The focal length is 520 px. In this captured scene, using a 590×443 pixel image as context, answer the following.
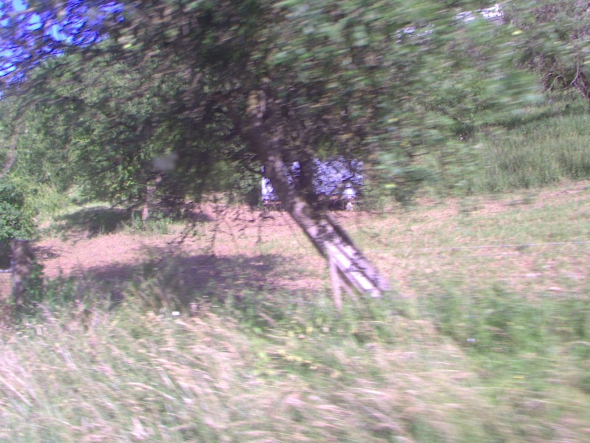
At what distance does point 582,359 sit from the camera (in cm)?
431

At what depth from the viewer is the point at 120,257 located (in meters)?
18.6

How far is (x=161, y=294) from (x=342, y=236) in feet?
7.92

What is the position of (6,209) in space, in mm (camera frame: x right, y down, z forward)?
(-9324, -354, 16827)

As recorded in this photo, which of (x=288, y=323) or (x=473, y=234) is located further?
(x=473, y=234)

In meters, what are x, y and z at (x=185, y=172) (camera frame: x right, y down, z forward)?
(-1.29, -0.55, 6.16)

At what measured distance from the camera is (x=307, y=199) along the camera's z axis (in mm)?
7031

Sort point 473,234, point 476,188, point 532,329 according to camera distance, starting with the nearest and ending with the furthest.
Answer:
point 532,329, point 476,188, point 473,234

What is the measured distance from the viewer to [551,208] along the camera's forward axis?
16831 millimetres

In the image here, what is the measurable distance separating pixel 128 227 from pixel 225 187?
55.1 ft

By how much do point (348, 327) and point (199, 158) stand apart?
2658mm

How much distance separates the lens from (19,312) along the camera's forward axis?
7678mm

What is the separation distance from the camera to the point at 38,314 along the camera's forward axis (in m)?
7.26

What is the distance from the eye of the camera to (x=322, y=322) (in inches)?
222

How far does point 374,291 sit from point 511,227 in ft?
34.0

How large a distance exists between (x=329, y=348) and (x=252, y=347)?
786 millimetres

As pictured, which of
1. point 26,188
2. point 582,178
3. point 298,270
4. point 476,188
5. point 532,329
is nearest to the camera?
point 532,329

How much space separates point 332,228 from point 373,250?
27.7 ft

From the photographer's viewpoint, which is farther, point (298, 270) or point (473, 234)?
point (473, 234)

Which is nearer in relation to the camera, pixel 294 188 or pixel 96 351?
pixel 96 351

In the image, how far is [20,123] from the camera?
408 cm

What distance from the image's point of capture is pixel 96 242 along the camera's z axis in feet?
69.9

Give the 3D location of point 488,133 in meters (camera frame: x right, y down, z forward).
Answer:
(1.90, -0.82, 5.20)
